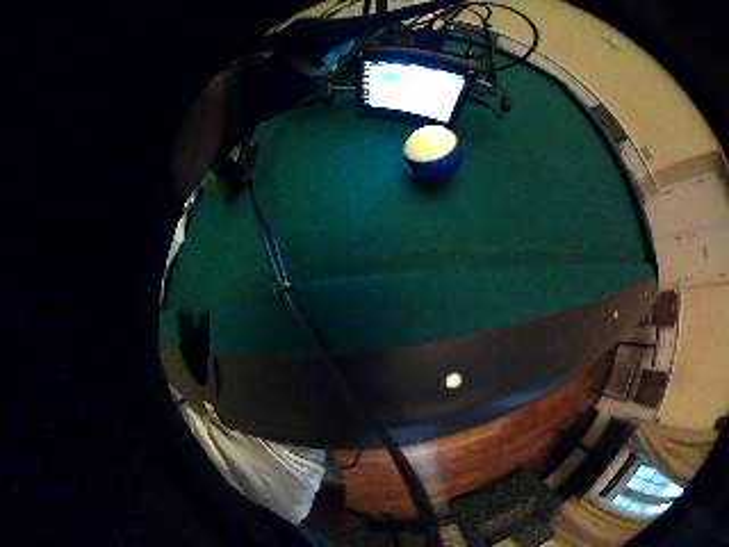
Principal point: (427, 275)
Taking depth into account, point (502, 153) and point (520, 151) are 4cm apart.
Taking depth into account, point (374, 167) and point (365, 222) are 7cm apart.
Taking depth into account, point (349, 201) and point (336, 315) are 11cm apart.
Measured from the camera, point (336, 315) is 11cm away.
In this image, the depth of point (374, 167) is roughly 17cm.
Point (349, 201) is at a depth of 16cm.
